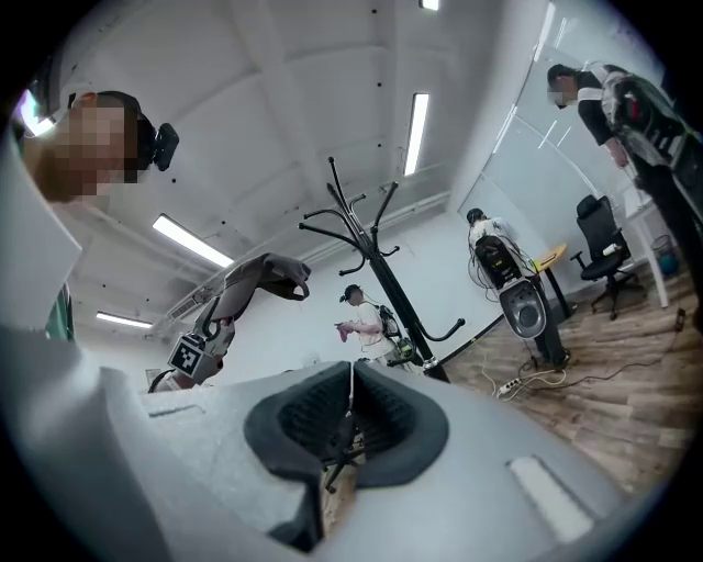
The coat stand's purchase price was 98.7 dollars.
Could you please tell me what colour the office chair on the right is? The office chair is black.
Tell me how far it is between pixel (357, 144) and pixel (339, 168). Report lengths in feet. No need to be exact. about 2 feet
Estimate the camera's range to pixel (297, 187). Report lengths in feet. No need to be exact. about 9 feet
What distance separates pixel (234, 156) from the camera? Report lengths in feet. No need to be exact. about 6 feet
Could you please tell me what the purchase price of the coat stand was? 98.7 dollars
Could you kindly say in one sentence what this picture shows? A fisheye view from a gripper shows several people with worn equipment in a bright room with a black coat stand.
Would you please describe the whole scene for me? This is a wide fisheye view of a white-walled room with a wood-look floor and long ceiling lights, seen past a grey and black gripper. Several people wearing caps and backpack-like equipment are standing around the room. A black coat stand rises near the middle, with an office chair and a small round table to the right.
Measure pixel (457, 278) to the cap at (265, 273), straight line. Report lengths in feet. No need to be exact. about 11 feet
